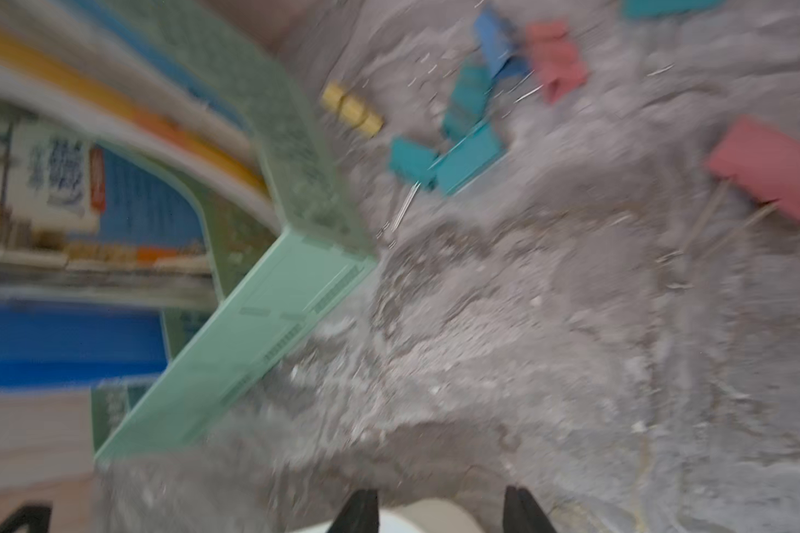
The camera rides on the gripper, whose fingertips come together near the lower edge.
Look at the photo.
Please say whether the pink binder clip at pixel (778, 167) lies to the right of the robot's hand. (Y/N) Y
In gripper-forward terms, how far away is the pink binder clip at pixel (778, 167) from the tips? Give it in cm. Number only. 12.1
